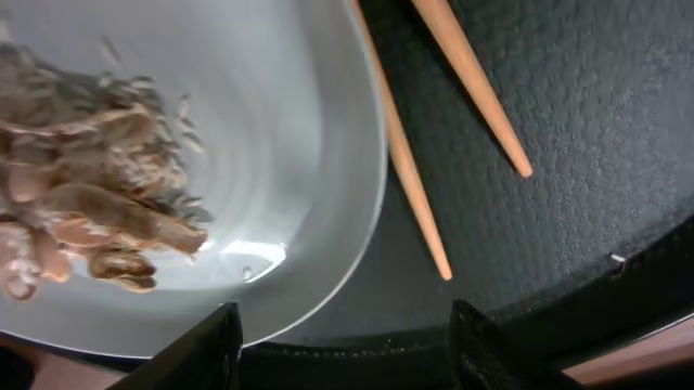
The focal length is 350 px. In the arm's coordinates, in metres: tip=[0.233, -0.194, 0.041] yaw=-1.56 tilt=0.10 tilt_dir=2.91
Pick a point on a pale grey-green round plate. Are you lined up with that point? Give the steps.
Pale grey-green round plate: pixel (304, 119)
Where the gripper would land: (348, 238)
Offset right in the image ≈ -0.016 m
Offset up in the image ≈ 0.039 m
Image right, in the arm's axes = (cos(yaw), sin(yaw)) = (cos(-1.56), sin(-1.56)) = (0.011, -1.000)
Image up, in the arm's axes = (-sin(yaw), cos(yaw)) = (1.000, 0.011)
Move = offset right × image right + offset up × image up = -0.016 × (0.011, -1.000) + 0.039 × (1.000, 0.011) = (0.039, 0.016) m
New position = tip + move = (0.233, -0.194) + (0.039, 0.016) = (0.272, -0.178) m
Distance to move = √(0.039² + 0.016²) = 0.042 m
Lined up (within 0.02 m)? 0.042 ≥ 0.02, so no
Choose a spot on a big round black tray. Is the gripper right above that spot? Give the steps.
Big round black tray: pixel (574, 172)
Where the gripper would land: (348, 238)
Offset right in the image ≈ 0.081 m
Offset up in the image ≈ 0.020 m
Image right, in the arm's axes = (cos(yaw), sin(yaw)) = (cos(-1.56), sin(-1.56)) = (0.011, -1.000)
Image up, in the arm's axes = (-sin(yaw), cos(yaw)) = (1.000, 0.011)
Move = offset right × image right + offset up × image up = 0.081 × (0.011, -1.000) + 0.020 × (1.000, 0.011) = (0.021, -0.081) m
New position = tip + move = (0.233, -0.194) + (0.021, -0.081) = (0.254, -0.275) m
Distance to move = √(0.021² + (-0.081)²) = 0.084 m
Lined up (within 0.02 m)? 0.084 ≥ 0.02, so no
